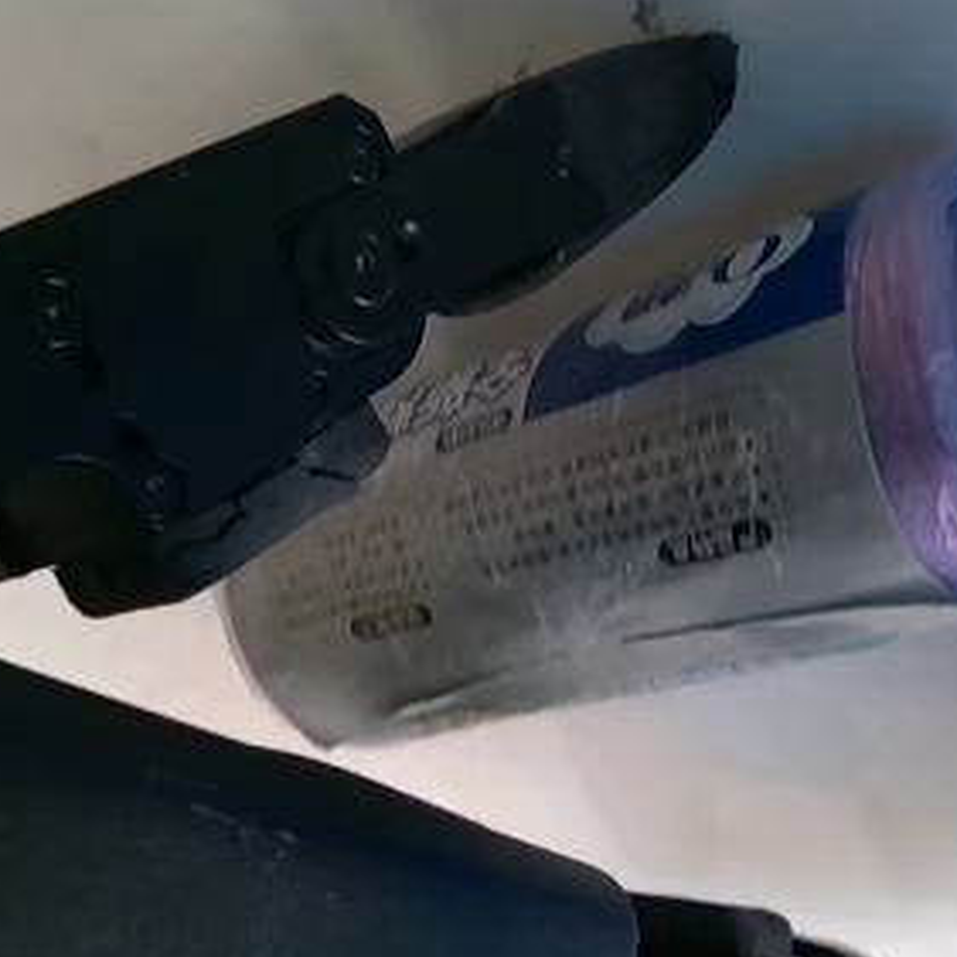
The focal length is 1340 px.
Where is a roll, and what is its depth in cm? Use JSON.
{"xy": [727, 485], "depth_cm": 13.2}
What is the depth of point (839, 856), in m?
0.228
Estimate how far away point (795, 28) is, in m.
0.156
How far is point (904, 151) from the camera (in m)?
0.159
